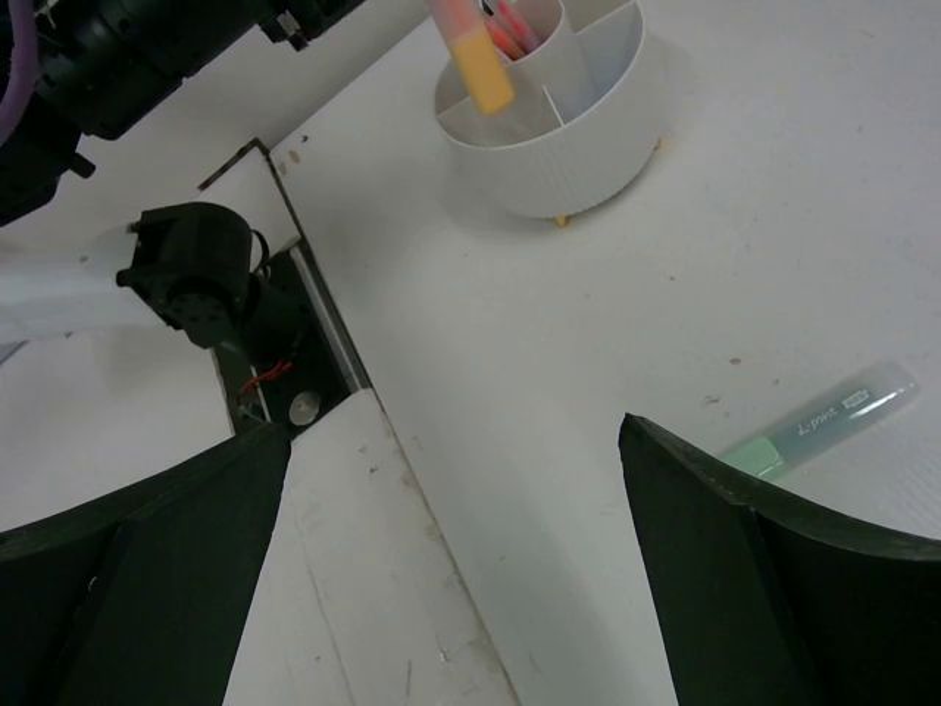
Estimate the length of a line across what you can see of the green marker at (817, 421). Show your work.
Physical size: about 2.4 cm
Opposite edges: (807, 403), (831, 445)
Size in the image = sqrt((831 - 807)^2 + (445 - 403)^2) = 48 px
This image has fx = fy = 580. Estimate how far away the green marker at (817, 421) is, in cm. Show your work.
Depth = focal length * physical size / size in the image = 580 * 2.4 / 48 = 29.0 cm
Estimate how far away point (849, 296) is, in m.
0.32
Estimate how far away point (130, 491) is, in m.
0.10
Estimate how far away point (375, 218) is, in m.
0.53
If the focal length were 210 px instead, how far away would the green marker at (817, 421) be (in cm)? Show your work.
Depth = focal length * physical size / size in the image = 210 * 2.4 / 48 = 10.5 cm
